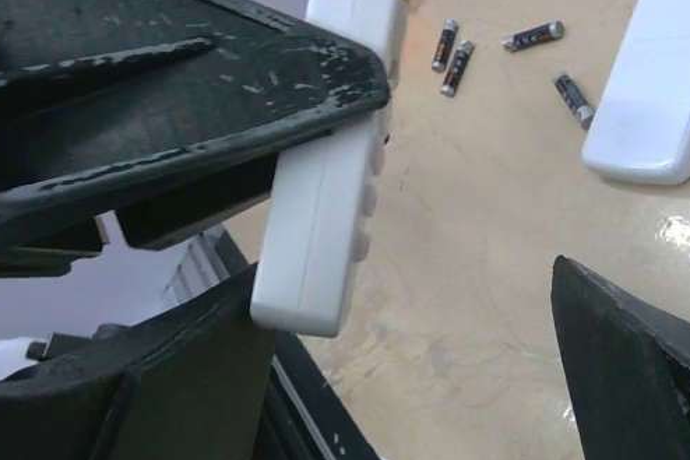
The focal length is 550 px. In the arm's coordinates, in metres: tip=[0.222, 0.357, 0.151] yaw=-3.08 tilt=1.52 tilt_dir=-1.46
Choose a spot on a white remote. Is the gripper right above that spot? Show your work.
White remote: at (658, 102)
Going straight down, the gripper lands at: (415, 271)
Offset right in the picture: about 0.044 m
Offset up in the picture: about 0.112 m
Picture right, in the arm's axes = (cos(yaw), sin(yaw)) = (cos(-3.08), sin(-3.08)) = (-0.998, -0.062)
Picture up, in the arm's axes = (-sin(yaw), cos(yaw)) = (0.062, -0.998)
Move = offset right * picture right + offset up * picture up = 0.044 * (-0.998, -0.062) + 0.112 * (0.062, -0.998) = (-0.037, -0.115) m
New position = tip + move = (0.222, 0.357) + (-0.037, -0.115) = (0.185, 0.242) m
Distance to move = sqrt((-0.037)^2 + (-0.115)^2) = 0.121 m
Lined up (within 0.02 m)? 0.121 >= 0.02, so no
